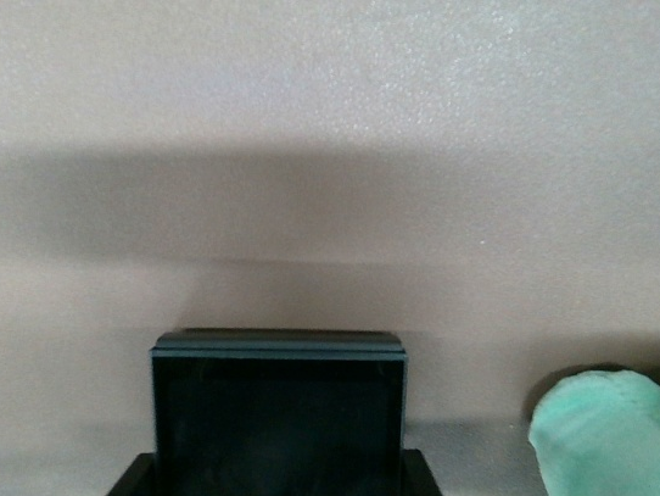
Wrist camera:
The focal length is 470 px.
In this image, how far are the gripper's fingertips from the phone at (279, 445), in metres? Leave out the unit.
0.032
